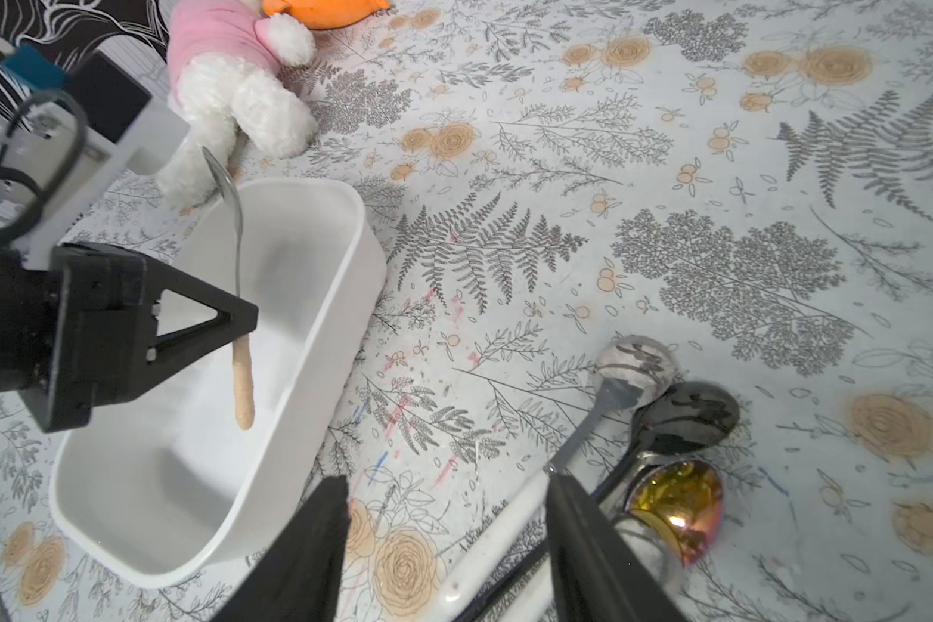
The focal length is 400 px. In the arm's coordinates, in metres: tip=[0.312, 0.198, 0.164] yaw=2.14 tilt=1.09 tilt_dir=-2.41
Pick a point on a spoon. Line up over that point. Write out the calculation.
Spoon: at (688, 419)
Going straight down, the gripper lands at: (532, 537)
Error right in the image ~ 0.086 m
Error up in the image ~ 0.046 m
Image right, in the arm's axes = (cos(yaw), sin(yaw)) = (cos(2.14), sin(2.14)) = (-0.539, 0.842)
Image up, in the arm's axes = (-sin(yaw), cos(yaw)) = (-0.842, -0.539)
Move = error right * image right + error up * image up = 0.086 * (-0.539, 0.842) + 0.046 * (-0.842, -0.539) = (-0.085, 0.048) m
New position = tip + move = (0.312, 0.198) + (-0.085, 0.048) = (0.227, 0.246) m
Distance to move = sqrt((-0.085)**2 + 0.048**2) = 0.098 m
Lined up before moving (within 0.02 m)? 0.098 >= 0.02, so no
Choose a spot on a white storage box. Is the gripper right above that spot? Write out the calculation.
White storage box: at (176, 491)
Going straight down, the gripper lands at: (532, 537)
Error right in the image ~ -0.249 m
Error up in the image ~ 0.027 m
Image right, in the arm's axes = (cos(yaw), sin(yaw)) = (cos(2.14), sin(2.14)) = (-0.539, 0.842)
Image up, in the arm's axes = (-sin(yaw), cos(yaw)) = (-0.842, -0.539)
Move = error right * image right + error up * image up = -0.249 * (-0.539, 0.842) + 0.027 * (-0.842, -0.539) = (0.111, -0.224) m
New position = tip + move = (0.312, 0.198) + (0.111, -0.224) = (0.423, -0.026) m
Distance to move = sqrt(0.111**2 + (-0.224)**2) = 0.250 m
Lined up (within 0.02 m)? 0.250 >= 0.02, so no
